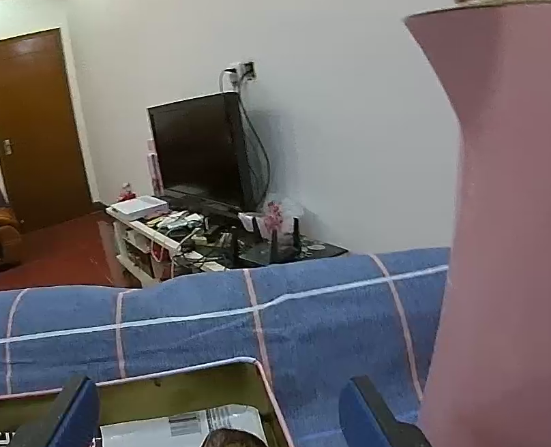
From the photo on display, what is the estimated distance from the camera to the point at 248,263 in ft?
4.138

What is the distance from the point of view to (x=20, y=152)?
12.013 ft

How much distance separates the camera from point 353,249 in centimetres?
137.5

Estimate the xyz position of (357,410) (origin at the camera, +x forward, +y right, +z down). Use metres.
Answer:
(0.091, 0.020, 0.043)

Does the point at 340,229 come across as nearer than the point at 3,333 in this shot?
No

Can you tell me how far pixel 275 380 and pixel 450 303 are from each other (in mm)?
118

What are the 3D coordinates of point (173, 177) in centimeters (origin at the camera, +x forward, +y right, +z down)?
(199.1, -49.0, -22.9)

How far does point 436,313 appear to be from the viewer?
0.832 ft

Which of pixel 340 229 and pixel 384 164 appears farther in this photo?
pixel 340 229

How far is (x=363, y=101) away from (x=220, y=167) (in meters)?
0.652

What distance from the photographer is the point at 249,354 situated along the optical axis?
0.244 metres

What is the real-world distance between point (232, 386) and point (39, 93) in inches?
175.71

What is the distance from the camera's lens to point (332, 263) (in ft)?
0.936

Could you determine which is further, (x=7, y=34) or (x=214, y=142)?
(x=7, y=34)

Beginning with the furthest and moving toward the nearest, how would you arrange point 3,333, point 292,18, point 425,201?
point 292,18, point 425,201, point 3,333

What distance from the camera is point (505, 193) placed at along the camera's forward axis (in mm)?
116

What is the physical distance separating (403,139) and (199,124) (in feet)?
2.836

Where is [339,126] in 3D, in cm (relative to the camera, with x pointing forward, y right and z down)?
(128.6, 20.4, -30.5)

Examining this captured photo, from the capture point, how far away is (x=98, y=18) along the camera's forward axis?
2879mm

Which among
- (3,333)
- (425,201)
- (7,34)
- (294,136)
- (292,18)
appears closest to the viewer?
(3,333)

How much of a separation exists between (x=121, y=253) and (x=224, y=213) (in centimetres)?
113.4

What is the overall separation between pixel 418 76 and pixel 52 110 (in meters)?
3.945

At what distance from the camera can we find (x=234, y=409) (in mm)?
225
